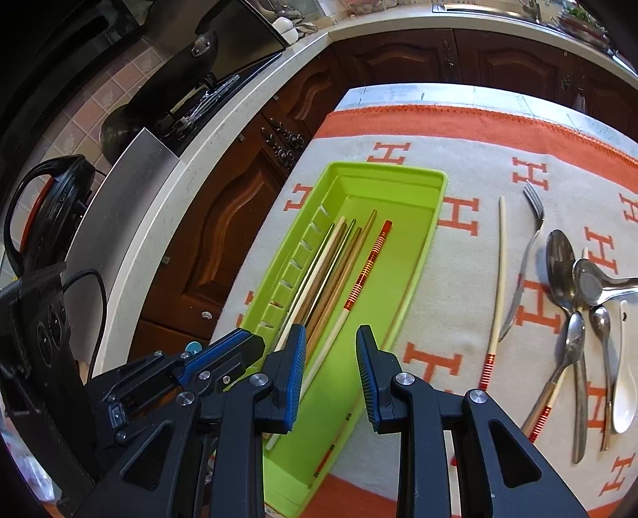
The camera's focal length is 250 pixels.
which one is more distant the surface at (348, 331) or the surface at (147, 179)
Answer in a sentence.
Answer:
I think the surface at (147, 179).
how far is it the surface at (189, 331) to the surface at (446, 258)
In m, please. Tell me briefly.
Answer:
Somewhere around 0.381 m.
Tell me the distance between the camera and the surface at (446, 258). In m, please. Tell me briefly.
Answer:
0.195 m, roughly.
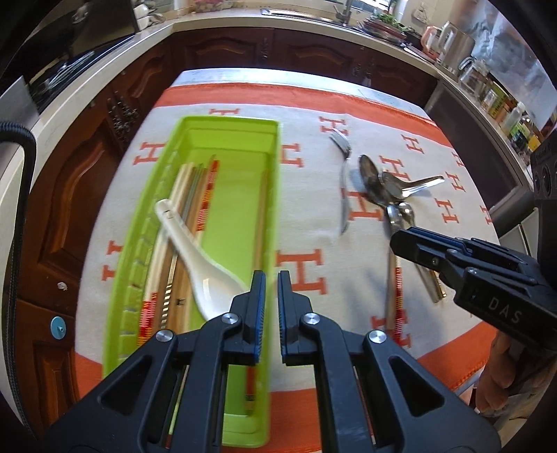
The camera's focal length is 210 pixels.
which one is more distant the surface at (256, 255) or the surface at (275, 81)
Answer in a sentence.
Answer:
I think the surface at (275, 81).
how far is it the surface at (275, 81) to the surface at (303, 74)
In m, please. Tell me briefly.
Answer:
Somewhere around 0.100 m.
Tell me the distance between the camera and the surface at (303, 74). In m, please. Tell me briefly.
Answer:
0.424 m, roughly.
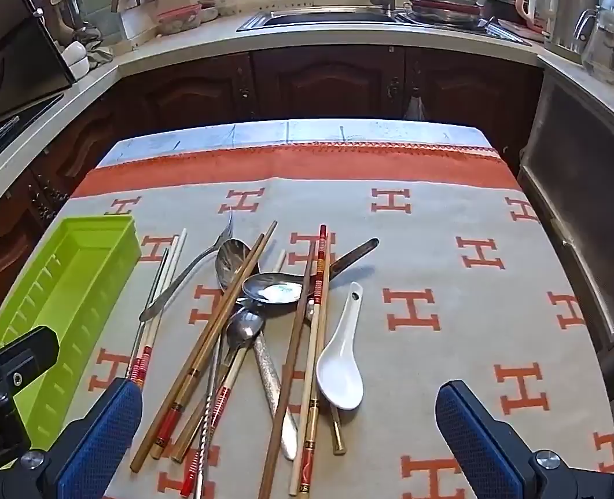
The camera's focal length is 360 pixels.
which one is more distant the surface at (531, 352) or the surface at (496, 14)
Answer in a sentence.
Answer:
I think the surface at (496, 14).
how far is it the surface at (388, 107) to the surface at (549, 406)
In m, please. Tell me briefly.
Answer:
Somewhere around 0.787 m.
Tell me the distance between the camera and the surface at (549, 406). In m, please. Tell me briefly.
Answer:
0.221 m, roughly.
